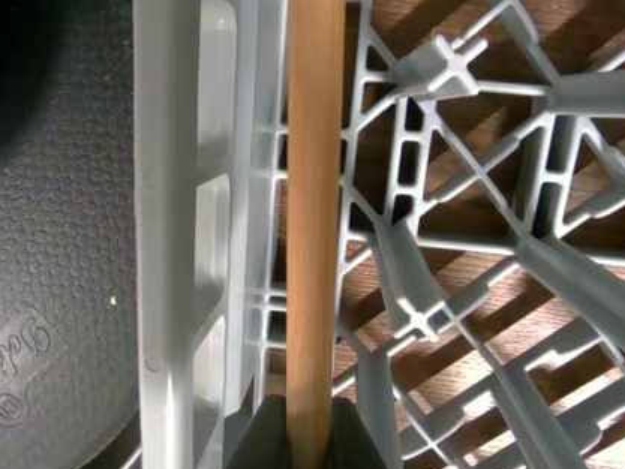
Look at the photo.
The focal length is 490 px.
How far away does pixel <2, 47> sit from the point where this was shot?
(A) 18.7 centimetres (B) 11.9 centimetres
A
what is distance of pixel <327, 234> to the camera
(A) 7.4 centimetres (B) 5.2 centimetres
A
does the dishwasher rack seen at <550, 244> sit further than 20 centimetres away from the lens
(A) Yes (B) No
B
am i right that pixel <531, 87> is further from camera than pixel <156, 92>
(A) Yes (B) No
A
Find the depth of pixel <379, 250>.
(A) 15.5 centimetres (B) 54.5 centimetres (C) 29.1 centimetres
A
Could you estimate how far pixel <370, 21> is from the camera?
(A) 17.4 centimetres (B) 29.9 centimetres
A
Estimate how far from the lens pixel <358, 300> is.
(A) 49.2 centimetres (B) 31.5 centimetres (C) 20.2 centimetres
C
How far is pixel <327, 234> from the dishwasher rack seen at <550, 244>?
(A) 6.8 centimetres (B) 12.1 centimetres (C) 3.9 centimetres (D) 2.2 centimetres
B
